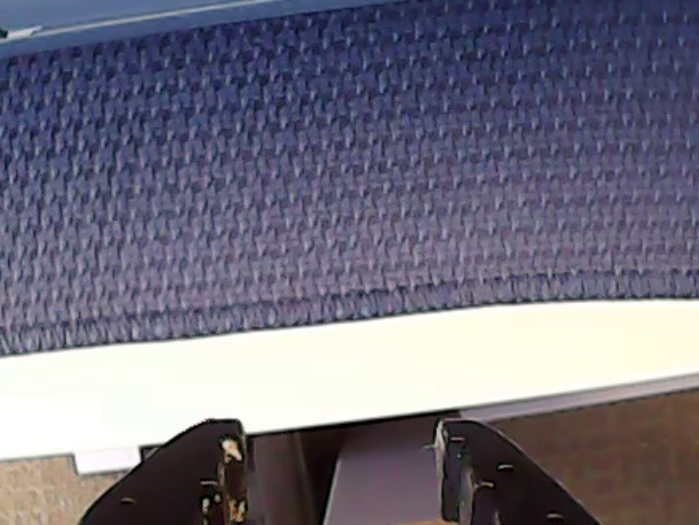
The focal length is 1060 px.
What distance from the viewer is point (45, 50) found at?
229 millimetres

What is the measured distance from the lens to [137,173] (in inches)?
9.08

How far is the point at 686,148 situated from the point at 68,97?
5.31 inches

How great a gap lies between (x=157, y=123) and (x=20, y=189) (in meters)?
0.03

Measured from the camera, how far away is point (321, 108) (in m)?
0.23

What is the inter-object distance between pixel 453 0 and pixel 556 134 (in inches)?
1.43

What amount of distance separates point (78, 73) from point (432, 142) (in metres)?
0.08

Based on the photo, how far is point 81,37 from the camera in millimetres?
225

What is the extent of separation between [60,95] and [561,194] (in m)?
0.11

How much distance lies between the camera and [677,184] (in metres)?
0.23

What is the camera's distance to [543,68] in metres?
0.23

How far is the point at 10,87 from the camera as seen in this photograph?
0.749 ft

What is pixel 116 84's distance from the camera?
0.23 metres

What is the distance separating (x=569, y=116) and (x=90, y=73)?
4.10 inches

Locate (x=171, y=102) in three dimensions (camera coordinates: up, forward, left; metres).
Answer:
(0.035, 0.229, 0.039)

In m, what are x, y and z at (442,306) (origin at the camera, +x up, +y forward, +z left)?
(-0.010, 0.234, -0.020)

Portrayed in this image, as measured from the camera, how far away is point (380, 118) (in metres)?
0.23

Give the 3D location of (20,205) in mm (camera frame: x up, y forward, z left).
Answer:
(13, 232, 73)
